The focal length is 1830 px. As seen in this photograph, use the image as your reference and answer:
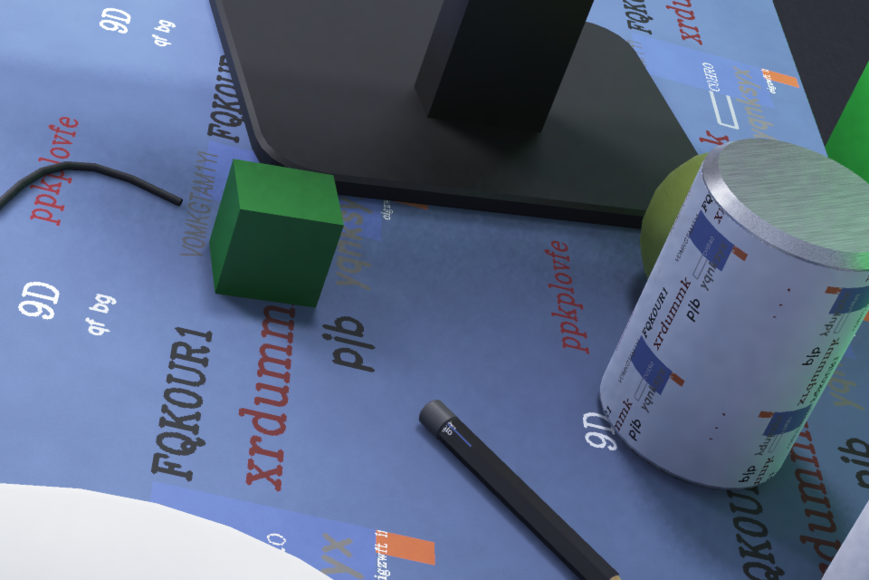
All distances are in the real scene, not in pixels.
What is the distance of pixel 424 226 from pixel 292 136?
2.58 inches

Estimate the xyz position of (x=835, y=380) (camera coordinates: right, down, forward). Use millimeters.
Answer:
(164, 37, 748)

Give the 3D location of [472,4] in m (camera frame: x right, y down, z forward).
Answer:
(0.016, -0.120, 0.765)

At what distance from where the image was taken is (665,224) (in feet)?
2.353

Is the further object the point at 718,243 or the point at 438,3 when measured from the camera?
the point at 438,3

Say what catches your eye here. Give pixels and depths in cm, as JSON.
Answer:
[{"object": "can", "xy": [742, 314], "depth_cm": 61.8}]

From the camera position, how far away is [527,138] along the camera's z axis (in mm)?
809

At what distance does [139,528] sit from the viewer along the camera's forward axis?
1.758 ft

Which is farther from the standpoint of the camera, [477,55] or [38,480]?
[477,55]

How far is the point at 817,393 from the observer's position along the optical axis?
25.59 inches

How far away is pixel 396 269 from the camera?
715mm

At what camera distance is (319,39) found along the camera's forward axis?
823 mm

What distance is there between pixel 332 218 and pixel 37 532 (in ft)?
0.596

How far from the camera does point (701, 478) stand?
0.656 m

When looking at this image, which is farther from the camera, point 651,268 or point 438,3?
point 438,3

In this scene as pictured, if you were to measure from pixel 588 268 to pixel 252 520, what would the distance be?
0.232 meters

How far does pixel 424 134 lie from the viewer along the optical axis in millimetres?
785
